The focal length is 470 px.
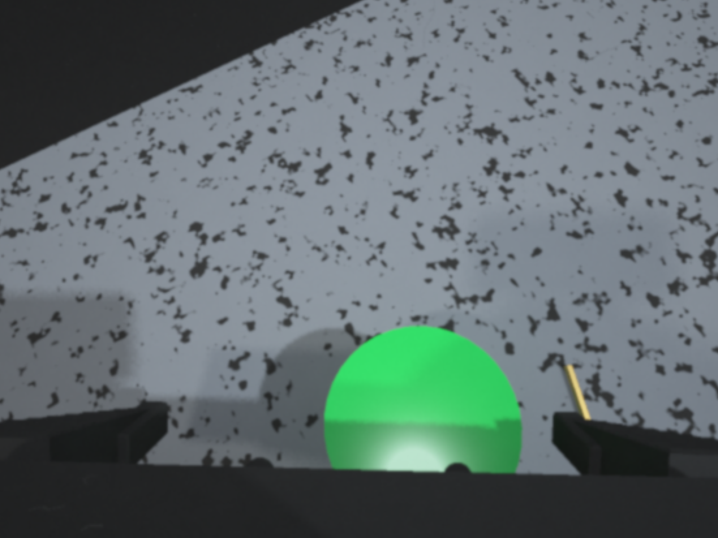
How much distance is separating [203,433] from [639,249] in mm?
176

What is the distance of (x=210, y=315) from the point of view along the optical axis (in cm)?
17.8

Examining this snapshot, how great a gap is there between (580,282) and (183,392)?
6.01 inches

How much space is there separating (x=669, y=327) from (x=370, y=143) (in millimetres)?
137

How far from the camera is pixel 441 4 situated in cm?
23.5

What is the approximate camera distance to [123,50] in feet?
4.22

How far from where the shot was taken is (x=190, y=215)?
0.640ft

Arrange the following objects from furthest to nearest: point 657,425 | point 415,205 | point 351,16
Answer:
point 351,16 > point 415,205 > point 657,425

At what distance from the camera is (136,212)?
197 mm

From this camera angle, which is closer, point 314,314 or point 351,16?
point 314,314

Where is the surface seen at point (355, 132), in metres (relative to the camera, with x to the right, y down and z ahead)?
(-0.002, -0.061, 0.207)

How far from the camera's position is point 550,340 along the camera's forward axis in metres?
0.17

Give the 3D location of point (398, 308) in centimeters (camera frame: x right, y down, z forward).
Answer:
(1.5, 1.5, 17.5)

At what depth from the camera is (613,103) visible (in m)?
0.21

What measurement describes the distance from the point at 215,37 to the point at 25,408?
4.418ft

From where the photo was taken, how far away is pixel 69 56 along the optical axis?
50.63 inches

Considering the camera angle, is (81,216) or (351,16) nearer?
(81,216)
